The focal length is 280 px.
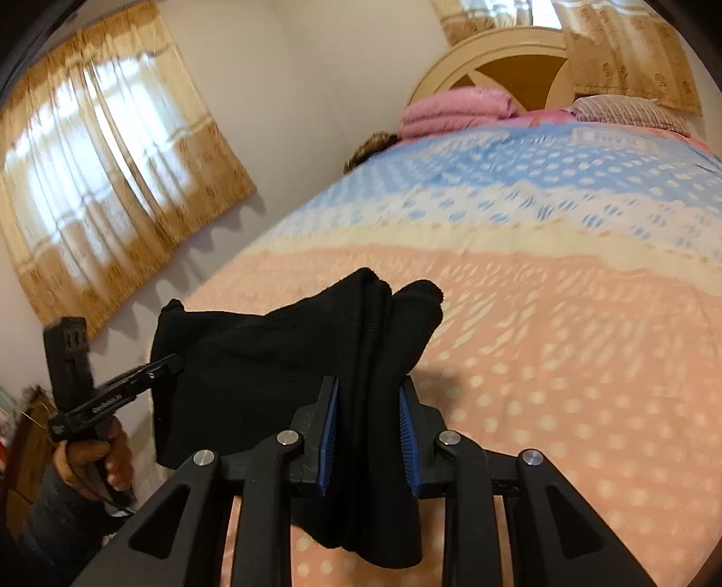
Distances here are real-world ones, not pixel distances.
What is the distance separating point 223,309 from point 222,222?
4.053 feet

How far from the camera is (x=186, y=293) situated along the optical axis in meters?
1.386

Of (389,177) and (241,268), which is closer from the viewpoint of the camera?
(241,268)

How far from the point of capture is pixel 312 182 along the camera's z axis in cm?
190.6

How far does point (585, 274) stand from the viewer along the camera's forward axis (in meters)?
0.200

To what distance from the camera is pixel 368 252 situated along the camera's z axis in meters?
0.418

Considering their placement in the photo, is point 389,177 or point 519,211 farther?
point 389,177

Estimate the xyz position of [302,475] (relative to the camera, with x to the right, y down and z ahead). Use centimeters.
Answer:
(-1.5, 4.7, 6.0)

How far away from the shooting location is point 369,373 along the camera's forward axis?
105 mm

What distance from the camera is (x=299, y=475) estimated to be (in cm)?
6.0

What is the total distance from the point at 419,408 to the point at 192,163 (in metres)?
1.709

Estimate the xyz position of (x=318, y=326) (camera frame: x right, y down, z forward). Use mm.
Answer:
(-20, 15, 129)

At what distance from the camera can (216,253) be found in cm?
149.2

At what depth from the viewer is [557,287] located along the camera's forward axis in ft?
0.680

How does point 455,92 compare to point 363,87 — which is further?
point 363,87

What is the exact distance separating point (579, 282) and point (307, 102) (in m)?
2.206

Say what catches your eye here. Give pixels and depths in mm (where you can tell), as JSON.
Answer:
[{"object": "wooden headboard", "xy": [503, 57]}, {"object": "bed", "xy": [567, 325], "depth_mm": 171}, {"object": "pillow", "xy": [626, 112]}, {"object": "pink folded blanket", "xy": [458, 109], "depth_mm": 1063}]

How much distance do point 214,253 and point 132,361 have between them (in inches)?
32.23
